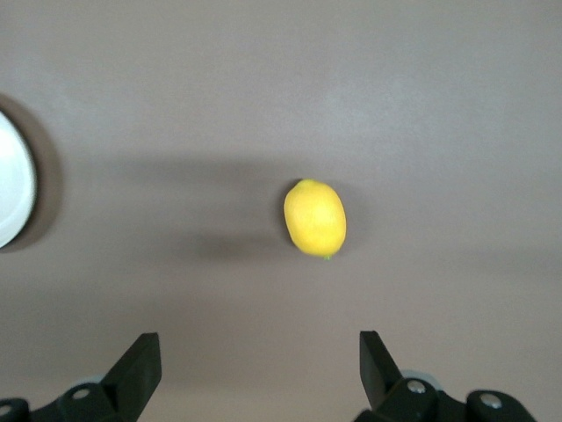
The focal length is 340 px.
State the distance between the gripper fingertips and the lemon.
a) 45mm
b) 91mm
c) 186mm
c
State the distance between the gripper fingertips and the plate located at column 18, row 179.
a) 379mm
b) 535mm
a
